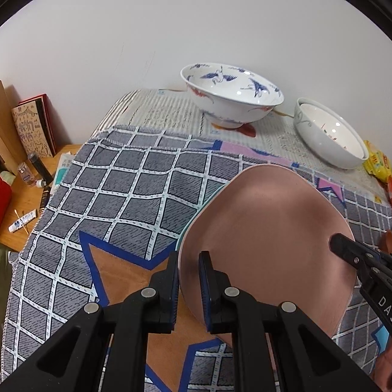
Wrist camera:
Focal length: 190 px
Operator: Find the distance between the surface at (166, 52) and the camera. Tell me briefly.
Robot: The camera sees the surface at (166, 52) at a depth of 310 millimeters.
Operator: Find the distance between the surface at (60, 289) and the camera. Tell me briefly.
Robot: The camera sees the surface at (60, 289) at a depth of 124 millimeters.
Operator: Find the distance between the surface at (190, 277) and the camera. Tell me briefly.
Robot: The camera sees the surface at (190, 277) at a depth of 112 millimeters.
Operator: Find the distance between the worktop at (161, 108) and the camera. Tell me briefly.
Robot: The camera sees the worktop at (161, 108) at a depth of 327 millimeters.
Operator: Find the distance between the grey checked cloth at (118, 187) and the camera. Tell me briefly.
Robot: The camera sees the grey checked cloth at (118, 187) at a depth of 211 millimeters.
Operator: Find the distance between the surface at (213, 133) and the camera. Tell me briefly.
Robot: The camera sees the surface at (213, 133) at a depth of 299 millimeters.
